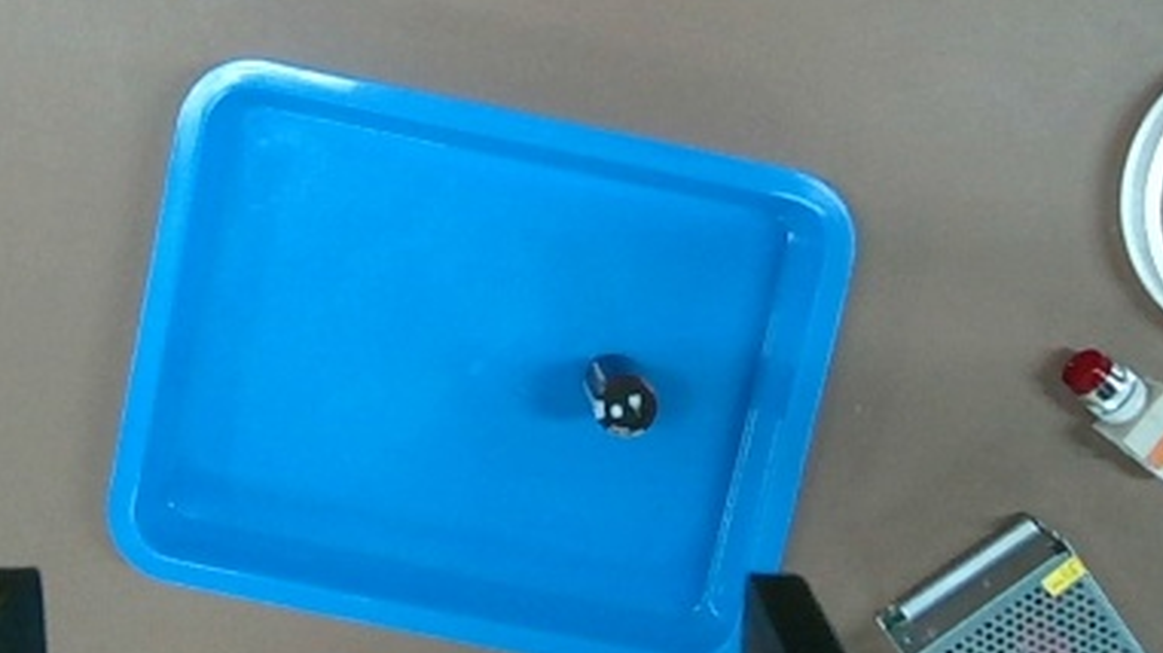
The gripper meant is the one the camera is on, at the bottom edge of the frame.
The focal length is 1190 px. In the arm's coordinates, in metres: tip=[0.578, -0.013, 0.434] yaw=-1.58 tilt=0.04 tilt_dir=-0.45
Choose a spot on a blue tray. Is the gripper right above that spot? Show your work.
Blue tray: at (392, 273)
Spot straight below the gripper: (434, 272)
Error right in the picture ≈ -0.021 m
Error up in the picture ≈ 0.001 m
Picture right, in the arm's axes = (cos(yaw), sin(yaw)) = (cos(-1.58), sin(-1.58)) = (-0.009, -1.000)
Picture up, in the arm's axes = (-sin(yaw), cos(yaw)) = (1.000, -0.009)
Move = error right × picture right + error up × picture up = -0.021 × (-0.009, -1.000) + 0.001 × (1.000, -0.009) = (0.001, 0.021) m
Target = tip + move = (0.578, -0.013) + (0.001, 0.021) = (0.579, 0.008) m
Distance to move = √(0.001² + 0.021²) = 0.021 m
Lined up (within 0.02 m)? 0.021 ≥ 0.02, so no
